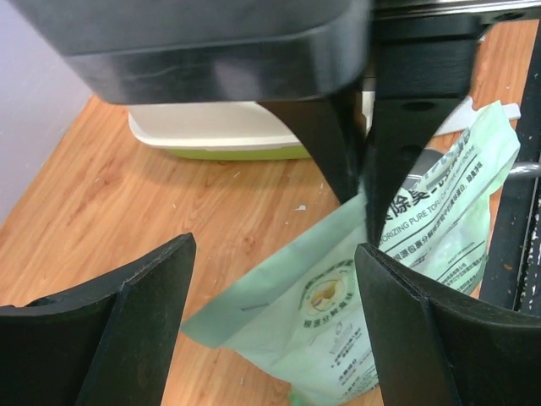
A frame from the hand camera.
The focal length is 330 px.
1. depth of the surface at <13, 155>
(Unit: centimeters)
54.1 centimeters
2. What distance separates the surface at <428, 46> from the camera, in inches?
2.9 inches
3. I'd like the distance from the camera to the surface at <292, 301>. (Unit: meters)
0.155 meters
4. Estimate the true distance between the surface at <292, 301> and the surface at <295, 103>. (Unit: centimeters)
9.6 centimeters
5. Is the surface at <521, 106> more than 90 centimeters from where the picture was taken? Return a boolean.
False
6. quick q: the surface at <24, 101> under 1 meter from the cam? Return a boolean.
True
